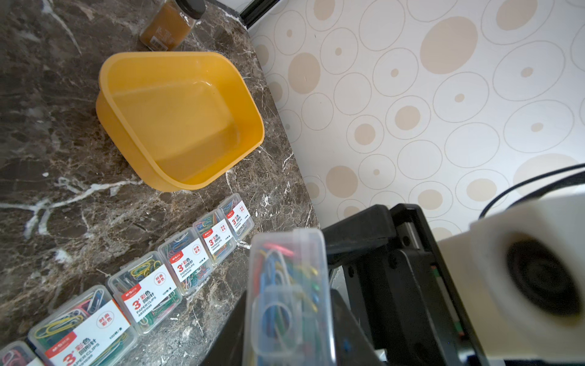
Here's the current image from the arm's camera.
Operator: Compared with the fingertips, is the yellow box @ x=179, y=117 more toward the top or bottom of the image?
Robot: top
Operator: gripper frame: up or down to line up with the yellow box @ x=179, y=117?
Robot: up
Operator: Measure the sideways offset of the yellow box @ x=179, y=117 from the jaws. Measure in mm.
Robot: left 178 mm
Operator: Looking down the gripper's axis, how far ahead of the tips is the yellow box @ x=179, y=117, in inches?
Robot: 11.0 in
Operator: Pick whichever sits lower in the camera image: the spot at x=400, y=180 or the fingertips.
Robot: the fingertips
